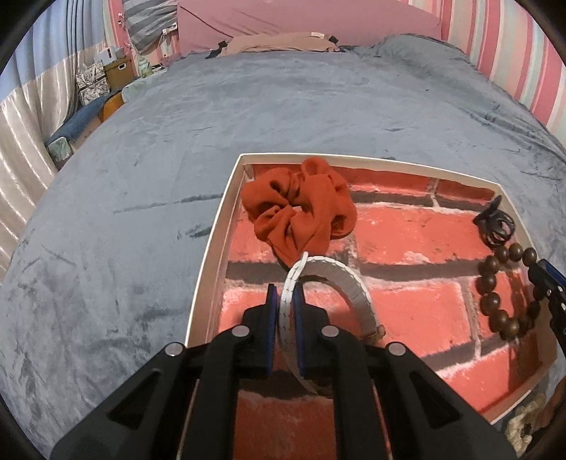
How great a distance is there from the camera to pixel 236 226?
0.179m

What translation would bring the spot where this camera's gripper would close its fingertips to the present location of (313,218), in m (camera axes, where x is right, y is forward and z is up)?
(0.020, 0.017, 0.044)

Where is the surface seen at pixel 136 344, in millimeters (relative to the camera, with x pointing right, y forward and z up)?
(-110, 119, -84)

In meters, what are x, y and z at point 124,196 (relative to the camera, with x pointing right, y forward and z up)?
(-0.197, 0.214, 0.044)

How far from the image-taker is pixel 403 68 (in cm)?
72.0

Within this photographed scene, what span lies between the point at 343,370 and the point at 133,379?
65 millimetres

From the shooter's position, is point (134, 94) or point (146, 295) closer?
point (146, 295)

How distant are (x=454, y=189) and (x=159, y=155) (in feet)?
1.282

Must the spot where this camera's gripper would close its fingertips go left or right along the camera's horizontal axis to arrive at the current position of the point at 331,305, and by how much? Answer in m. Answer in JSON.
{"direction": "right", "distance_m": 0.032}

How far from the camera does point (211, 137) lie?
0.279 meters

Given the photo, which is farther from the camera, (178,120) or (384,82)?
(384,82)

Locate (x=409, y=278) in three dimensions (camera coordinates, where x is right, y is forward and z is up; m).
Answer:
(0.098, 0.148, -0.036)

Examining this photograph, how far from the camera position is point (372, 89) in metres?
0.420

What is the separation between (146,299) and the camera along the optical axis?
14.2cm

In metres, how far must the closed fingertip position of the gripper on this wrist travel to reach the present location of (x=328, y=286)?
0.036

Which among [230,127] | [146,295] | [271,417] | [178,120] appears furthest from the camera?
[178,120]

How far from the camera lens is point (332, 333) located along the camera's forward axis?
0.237 ft

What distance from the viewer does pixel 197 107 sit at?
0.364m

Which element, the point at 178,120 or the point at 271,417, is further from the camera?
the point at 178,120

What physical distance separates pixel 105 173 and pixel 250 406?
1.187 ft

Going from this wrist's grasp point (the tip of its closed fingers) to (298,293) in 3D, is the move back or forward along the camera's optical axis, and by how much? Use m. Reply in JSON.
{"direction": "back", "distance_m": 0.025}

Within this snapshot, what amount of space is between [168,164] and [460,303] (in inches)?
13.85

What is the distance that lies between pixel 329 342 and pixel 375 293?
0.090 metres

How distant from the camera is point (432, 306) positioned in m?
0.132

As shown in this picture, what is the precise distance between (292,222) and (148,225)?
145 millimetres

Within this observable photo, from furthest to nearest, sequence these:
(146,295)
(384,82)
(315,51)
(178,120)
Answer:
(315,51) → (384,82) → (178,120) → (146,295)

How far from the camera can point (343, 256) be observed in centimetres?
16.2
